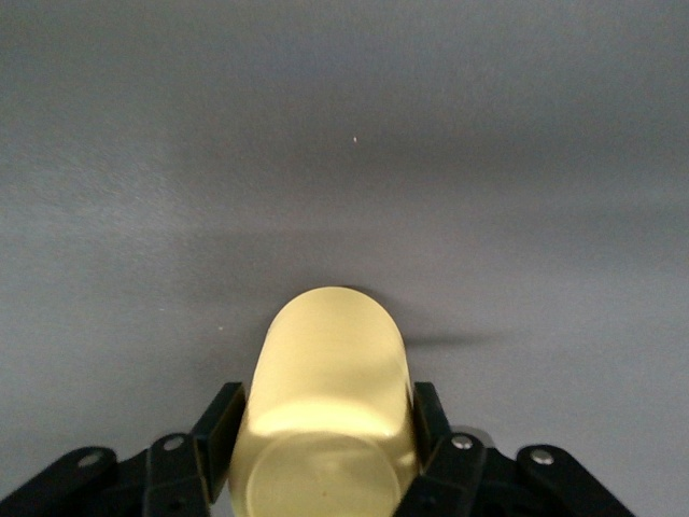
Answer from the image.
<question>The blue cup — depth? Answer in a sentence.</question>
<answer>I can't answer that: there isn't a blue cup in the photo.</answer>
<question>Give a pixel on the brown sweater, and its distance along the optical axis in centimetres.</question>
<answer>There isn't a brown sweater in this view.</answer>
<question>I wonder if the spot at pixel (230, 291) is further away from the camera than the yellow cup. (Y/N)</question>
<answer>Y.</answer>
<question>What depth would a depth sensor at the camera report for the spot at pixel (294, 434)? Tell me briefly.</question>
<answer>The spot at pixel (294, 434) sits about 12.3 centimetres away.</answer>
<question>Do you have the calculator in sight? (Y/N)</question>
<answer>N.</answer>
